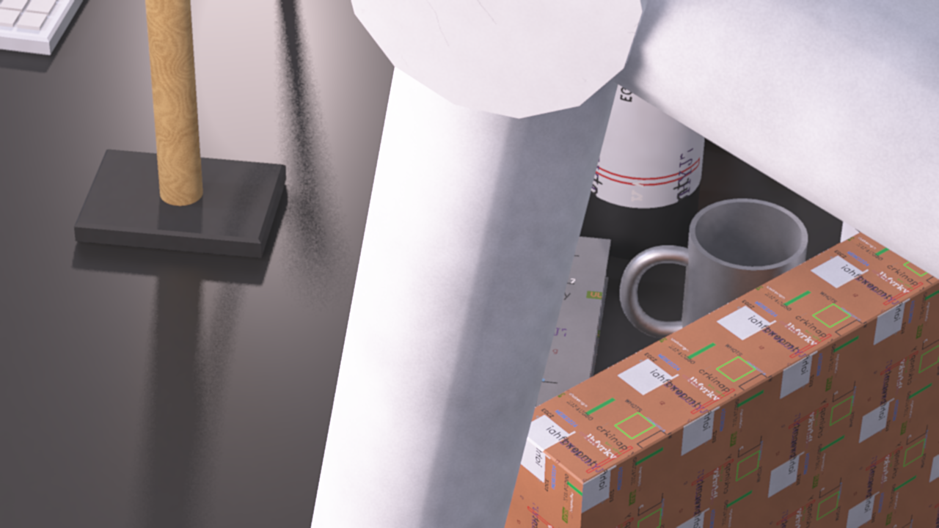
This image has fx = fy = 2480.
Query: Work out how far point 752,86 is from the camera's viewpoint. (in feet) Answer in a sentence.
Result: The depth is 2.3 feet.
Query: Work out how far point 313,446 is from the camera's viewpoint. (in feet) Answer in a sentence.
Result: The depth is 4.5 feet.
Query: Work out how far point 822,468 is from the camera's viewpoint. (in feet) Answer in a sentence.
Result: The depth is 4.0 feet.
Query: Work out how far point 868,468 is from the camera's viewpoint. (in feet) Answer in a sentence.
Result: The depth is 4.1 feet.
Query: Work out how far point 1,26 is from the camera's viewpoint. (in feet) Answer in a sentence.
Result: The depth is 5.5 feet.
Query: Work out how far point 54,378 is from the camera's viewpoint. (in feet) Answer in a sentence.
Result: The depth is 4.7 feet.
